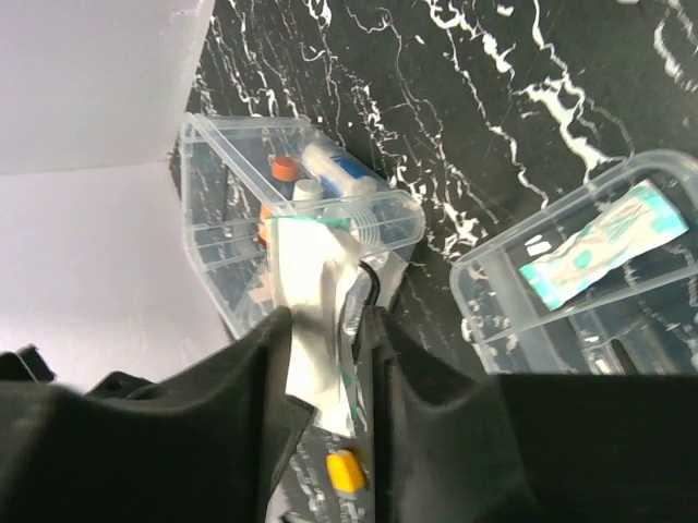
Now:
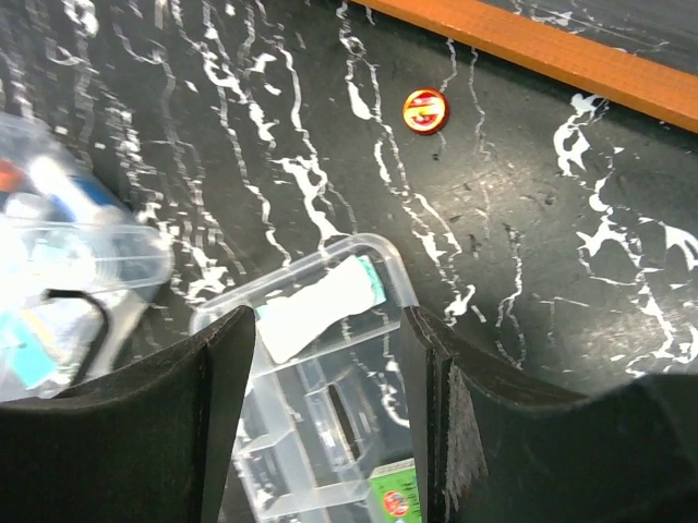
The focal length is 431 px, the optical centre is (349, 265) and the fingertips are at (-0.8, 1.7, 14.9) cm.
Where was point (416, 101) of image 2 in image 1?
out of view
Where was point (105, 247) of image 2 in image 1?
[366, 215]
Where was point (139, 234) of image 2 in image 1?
[393, 198]
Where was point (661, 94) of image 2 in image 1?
out of view
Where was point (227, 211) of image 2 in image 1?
[471, 160]
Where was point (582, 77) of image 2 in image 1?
out of view
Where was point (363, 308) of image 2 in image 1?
[654, 245]
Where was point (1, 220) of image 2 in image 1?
[289, 206]
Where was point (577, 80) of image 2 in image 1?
out of view
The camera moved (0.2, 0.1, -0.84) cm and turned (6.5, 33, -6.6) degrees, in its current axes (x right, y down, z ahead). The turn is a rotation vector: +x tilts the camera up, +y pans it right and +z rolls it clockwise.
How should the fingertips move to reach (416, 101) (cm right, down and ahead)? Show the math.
Same point in image 1: out of view, so can't triangulate
Depth ~ 24.7 cm
Right of the camera = (x - centre x) * depth / focal length = (416 - 349) * 24.7 / 431 = 3.8 cm
Down from the camera = (y - centre y) * depth / focal length = (101 - 265) * 24.7 / 431 = -9.4 cm
From the fingertips = (right, down, depth) - fingertips = (3.8, -9.4, 24.7) - (-0.8, 1.7, 14.9) = (4.6, -11.1, 9.8) cm
Between the fingers? no
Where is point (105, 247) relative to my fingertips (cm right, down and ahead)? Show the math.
Same point in image 1: (366, 215)
Lens distortion: small
Without the rotation = (366, 215) rotated by (-6.5, -33, 6.6) degrees = (98, 248)
Parallax in x = 98 - 105 = -7 px, too small to triangulate
Depth ~ 27.6 cm
Right of the camera ~ -15.8 cm
Down from the camera ~ -1.1 cm
From the fingertips = (right, down, depth) - fingertips = (-15.8, -1.1, 27.6) - (-0.8, 1.7, 14.9) = (-15.0, -2.8, 12.7) cm
Between the fingers? no
